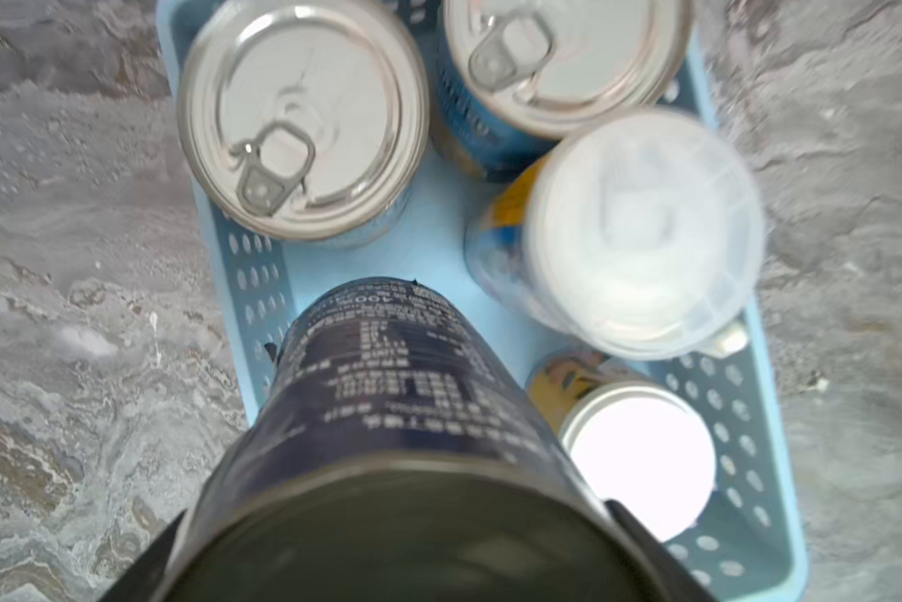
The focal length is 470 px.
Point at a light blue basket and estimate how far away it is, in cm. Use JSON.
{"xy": [741, 551], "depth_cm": 21.7}
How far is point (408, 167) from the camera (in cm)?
16.4
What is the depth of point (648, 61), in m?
0.161
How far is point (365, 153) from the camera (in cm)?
16.2
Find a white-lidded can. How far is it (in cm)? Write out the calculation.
Pixel: (302, 90)
Edge pixels: (179, 96), (427, 119)
Size in pixels = √((427 - 179)² + (119 - 96)²) = 249 px
Actual size ≈ 8.5 cm
Distance from the camera = focal length · actual size / size in pixels = 470 · 8.5 / 249 = 16.0 cm
